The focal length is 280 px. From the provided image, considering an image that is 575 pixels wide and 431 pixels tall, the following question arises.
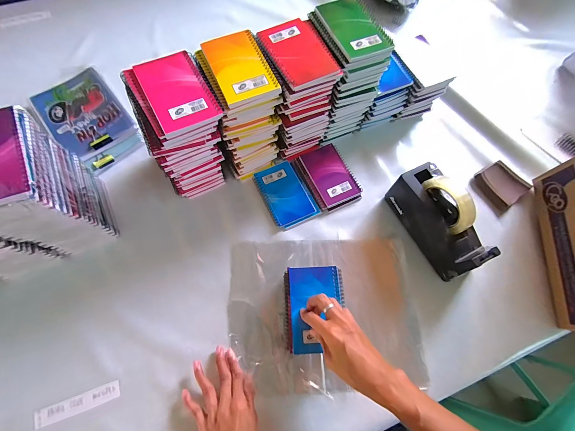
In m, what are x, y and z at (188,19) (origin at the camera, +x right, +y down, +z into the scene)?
(-0.286, -0.569, 0.798)

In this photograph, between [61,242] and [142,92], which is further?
[61,242]

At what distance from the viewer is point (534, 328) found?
0.51 meters

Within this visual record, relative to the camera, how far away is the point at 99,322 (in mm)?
478

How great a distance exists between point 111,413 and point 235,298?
0.25 metres

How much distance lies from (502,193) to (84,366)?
0.85 metres

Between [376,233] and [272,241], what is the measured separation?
0.680 ft

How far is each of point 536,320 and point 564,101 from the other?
61.7 centimetres

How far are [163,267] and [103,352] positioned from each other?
16.1 centimetres

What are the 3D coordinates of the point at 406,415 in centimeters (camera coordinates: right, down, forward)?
(13.2, 22.3, 30.7)

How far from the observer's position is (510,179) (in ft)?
1.96

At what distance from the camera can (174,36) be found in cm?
77.1

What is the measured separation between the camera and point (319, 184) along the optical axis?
578 mm

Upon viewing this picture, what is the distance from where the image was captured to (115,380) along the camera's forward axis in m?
0.44

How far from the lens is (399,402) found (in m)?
0.31

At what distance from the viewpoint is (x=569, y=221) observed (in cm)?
50.5

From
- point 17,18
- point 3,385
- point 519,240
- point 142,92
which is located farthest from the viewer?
point 17,18

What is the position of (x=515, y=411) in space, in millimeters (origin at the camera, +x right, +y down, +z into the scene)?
(1016, 877, 1231)

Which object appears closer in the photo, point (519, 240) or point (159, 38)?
point (519, 240)

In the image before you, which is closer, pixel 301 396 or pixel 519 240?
pixel 301 396

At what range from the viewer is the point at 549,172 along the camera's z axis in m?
0.57

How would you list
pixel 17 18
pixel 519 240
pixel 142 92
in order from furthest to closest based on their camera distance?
pixel 17 18, pixel 519 240, pixel 142 92

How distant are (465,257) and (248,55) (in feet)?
1.57
